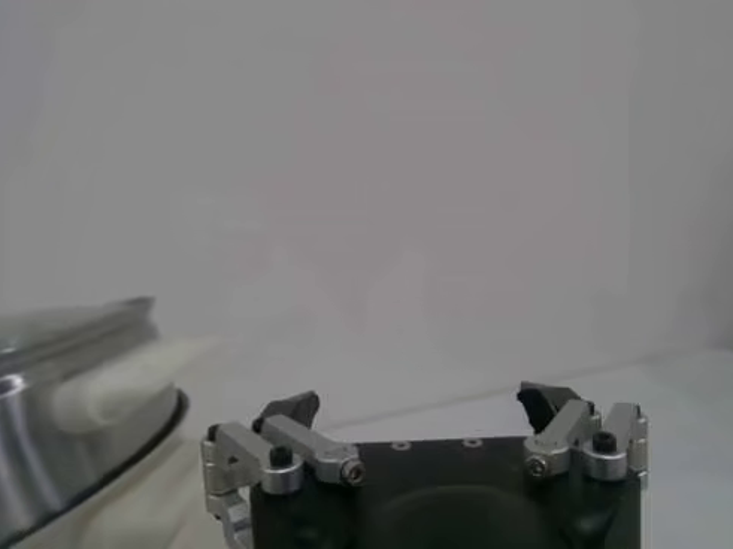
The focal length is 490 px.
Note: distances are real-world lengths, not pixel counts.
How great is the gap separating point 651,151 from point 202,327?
54.9 centimetres

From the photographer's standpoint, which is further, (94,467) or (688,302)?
(688,302)

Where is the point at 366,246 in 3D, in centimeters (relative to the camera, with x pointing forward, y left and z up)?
(56.4, -0.1, 3.1)

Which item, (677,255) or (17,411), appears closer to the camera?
(17,411)

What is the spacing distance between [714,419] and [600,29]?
395 millimetres

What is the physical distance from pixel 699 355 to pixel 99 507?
0.586 metres

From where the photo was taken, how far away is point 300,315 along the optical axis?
586 millimetres

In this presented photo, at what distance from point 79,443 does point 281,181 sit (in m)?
0.376

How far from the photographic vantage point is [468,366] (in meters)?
0.579

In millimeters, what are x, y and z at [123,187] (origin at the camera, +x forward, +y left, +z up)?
(583, 280, 100)

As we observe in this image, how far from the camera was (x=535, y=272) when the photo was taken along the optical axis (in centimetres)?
55.1

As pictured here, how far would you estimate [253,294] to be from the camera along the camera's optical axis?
590mm

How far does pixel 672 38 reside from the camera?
492 mm

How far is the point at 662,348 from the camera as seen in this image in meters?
0.555

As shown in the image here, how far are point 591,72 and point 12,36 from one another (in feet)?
2.090

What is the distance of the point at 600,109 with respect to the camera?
1.679ft

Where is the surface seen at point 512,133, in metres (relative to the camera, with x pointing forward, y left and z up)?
(0.525, -0.158, 0.152)

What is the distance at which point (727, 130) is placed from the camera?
1.651 ft

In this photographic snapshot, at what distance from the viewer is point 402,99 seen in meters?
0.529

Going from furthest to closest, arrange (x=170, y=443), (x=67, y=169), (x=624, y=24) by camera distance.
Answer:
(x=67, y=169), (x=624, y=24), (x=170, y=443)

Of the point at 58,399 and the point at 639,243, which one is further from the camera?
the point at 639,243

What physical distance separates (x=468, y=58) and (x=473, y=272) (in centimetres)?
22.9

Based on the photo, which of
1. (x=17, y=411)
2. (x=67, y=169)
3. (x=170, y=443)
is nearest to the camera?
(x=17, y=411)
